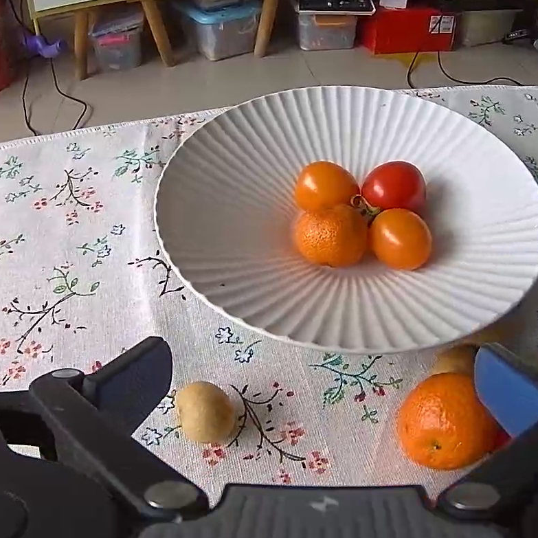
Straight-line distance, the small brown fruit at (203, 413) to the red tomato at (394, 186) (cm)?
About 15.5 centimetres.
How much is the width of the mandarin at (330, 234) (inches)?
About 1.5 inches.
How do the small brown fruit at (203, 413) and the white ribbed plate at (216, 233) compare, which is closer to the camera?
The small brown fruit.
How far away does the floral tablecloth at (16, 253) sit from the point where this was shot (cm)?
About 27.7 centimetres.
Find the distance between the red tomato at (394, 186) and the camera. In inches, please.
About 10.9 inches.
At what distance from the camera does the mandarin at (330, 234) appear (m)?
About 0.252 metres.
